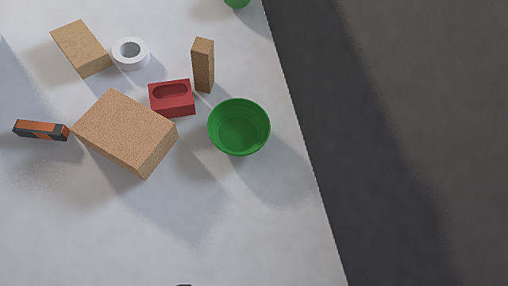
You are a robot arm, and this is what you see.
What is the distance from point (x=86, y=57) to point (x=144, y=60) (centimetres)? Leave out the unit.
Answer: 8
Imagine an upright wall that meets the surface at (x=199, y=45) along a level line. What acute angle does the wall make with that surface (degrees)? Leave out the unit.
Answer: 90
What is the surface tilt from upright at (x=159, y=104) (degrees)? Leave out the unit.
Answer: 90
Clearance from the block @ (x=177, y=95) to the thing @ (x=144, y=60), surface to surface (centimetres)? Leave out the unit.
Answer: 5
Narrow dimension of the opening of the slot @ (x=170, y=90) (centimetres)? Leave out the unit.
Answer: 2
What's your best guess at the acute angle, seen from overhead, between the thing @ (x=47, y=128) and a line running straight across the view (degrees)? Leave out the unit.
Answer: 4
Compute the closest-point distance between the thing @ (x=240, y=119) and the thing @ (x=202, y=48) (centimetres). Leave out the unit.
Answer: 4
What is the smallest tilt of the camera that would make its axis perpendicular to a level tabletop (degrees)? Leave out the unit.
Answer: 25
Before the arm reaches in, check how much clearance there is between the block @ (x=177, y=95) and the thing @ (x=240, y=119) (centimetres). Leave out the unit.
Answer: 3
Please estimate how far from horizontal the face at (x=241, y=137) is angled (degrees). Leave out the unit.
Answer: 0
